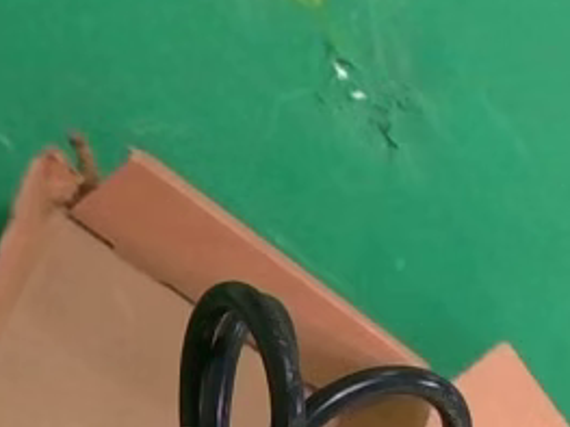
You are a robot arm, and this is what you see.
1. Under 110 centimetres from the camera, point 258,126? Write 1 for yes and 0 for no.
1
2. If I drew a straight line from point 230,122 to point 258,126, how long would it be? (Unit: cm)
1.9 centimetres
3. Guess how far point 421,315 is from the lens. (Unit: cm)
49.4 centimetres
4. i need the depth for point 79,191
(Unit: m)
0.350 metres
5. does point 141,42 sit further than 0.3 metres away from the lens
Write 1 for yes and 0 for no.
1
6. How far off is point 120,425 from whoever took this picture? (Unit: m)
0.343 metres
